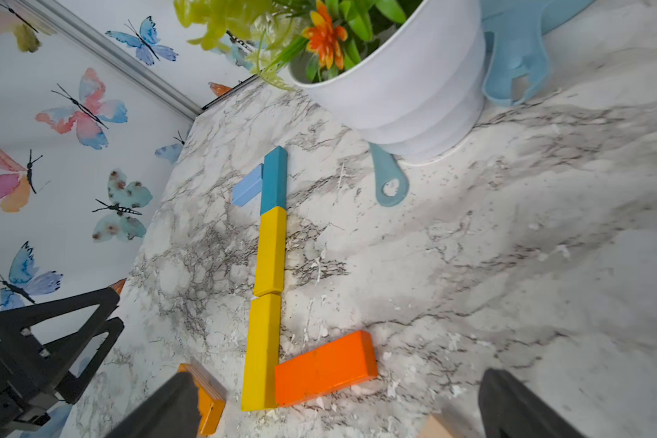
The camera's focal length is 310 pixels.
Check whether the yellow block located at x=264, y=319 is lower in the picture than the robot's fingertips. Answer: No.
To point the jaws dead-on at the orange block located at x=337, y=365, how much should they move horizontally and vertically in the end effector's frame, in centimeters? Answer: It's 0.3 cm right and 10.0 cm down in the gripper's frame.
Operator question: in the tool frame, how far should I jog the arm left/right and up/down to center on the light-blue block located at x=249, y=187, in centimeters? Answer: Move 11.1 cm left and 5.9 cm down.
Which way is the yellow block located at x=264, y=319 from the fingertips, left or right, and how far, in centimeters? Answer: It's 6.5 cm left.
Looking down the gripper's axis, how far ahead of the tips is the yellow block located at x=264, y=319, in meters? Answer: Approximately 0.154 m.
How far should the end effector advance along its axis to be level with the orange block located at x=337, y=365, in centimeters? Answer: Approx. 9.0 cm.
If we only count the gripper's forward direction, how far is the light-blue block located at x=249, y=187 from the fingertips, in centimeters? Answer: 31.1 cm in the pointing direction.
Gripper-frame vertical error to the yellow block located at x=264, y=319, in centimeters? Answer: The TCP, moving up or down in the gripper's frame to center on the yellow block located at x=264, y=319, needs to go 12.1 cm down.
